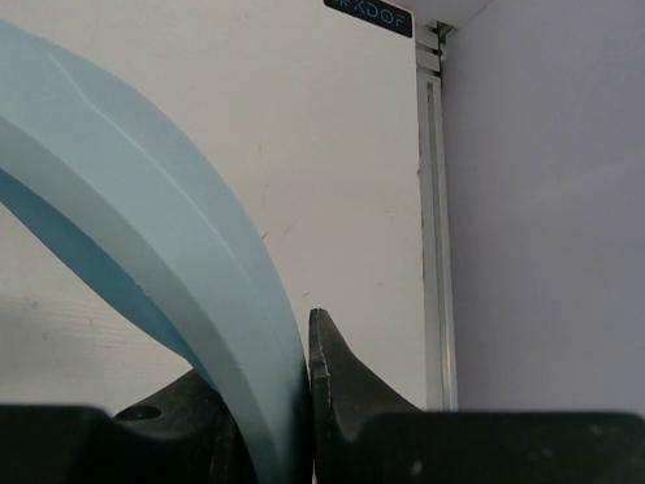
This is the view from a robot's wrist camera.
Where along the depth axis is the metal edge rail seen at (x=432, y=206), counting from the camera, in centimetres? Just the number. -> 54.5
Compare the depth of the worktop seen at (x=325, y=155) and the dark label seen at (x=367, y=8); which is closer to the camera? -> worktop
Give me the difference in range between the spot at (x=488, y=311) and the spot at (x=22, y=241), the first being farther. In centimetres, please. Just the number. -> 16.3
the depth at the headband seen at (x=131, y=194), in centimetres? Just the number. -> 6.9
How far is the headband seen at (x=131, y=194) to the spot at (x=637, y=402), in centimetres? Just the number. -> 41.5
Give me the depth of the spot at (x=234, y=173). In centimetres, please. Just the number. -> 43.0
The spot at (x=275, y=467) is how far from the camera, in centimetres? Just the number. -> 8.3
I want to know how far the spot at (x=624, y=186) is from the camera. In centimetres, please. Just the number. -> 40.5
